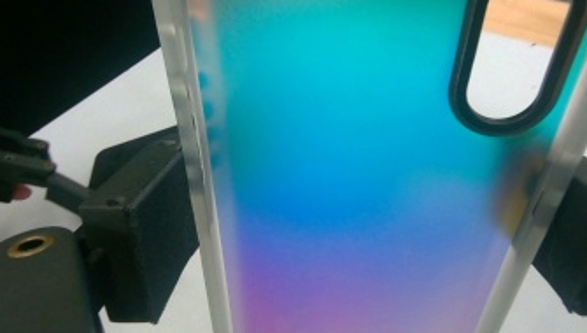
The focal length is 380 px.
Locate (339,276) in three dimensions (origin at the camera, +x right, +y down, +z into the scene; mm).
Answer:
(11, 26, 91)

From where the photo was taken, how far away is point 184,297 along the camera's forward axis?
11.12 inches

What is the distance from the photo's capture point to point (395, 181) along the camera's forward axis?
0.077 m

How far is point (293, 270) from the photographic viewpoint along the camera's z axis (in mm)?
91

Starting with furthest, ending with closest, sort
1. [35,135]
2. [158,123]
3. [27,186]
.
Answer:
1. [35,135]
2. [158,123]
3. [27,186]

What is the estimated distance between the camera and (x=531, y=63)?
31.4cm

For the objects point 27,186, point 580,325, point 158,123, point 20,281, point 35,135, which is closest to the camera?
point 20,281

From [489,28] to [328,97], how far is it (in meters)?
0.405

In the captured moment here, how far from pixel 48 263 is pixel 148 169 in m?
0.025

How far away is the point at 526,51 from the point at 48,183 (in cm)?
40.4

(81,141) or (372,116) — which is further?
(81,141)

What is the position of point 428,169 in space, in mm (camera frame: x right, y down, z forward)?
(27, 1, 75)

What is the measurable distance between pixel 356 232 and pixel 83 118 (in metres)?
0.476

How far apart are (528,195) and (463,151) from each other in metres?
0.018

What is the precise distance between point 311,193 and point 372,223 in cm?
1.5

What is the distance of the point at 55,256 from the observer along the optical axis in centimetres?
6.9

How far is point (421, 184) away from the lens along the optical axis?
0.251 feet

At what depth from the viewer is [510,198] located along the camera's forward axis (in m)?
0.076

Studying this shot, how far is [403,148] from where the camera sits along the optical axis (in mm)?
73

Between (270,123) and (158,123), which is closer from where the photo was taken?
(270,123)

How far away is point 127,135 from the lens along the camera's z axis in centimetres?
42.4

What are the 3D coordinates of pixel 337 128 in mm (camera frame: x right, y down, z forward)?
(8, -7, 72)

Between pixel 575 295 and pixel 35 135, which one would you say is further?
pixel 35 135
